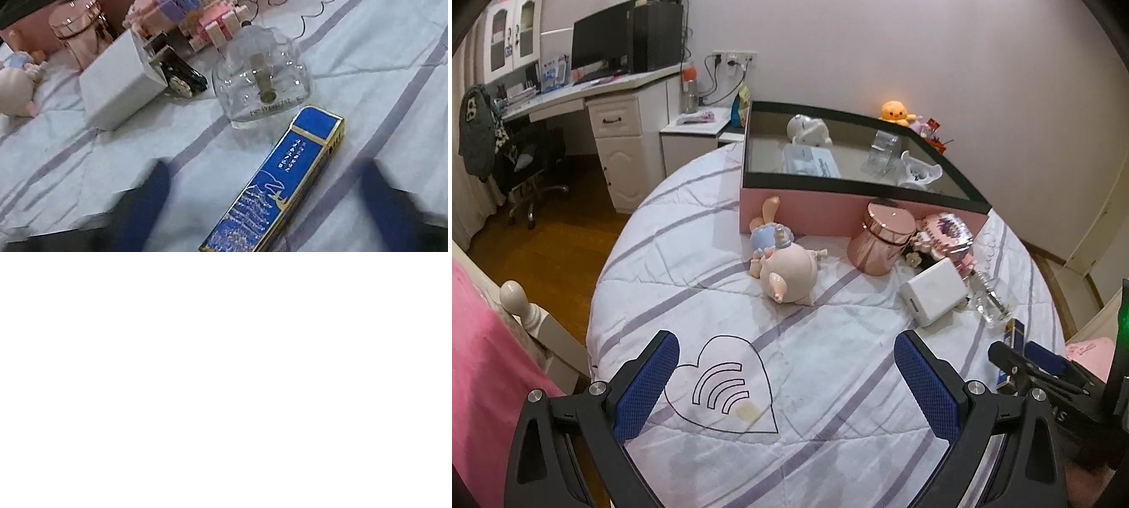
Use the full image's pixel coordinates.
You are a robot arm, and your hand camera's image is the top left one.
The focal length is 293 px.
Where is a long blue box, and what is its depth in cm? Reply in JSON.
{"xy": [275, 192], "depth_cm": 10.8}
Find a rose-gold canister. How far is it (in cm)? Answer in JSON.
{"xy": [81, 33], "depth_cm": 16.8}
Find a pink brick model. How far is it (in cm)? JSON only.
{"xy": [180, 2], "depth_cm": 16.1}
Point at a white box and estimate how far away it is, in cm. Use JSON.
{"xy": [119, 90], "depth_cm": 14.4}
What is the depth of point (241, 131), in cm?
14.2
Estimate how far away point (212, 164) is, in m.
0.133
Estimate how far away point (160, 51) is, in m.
0.154
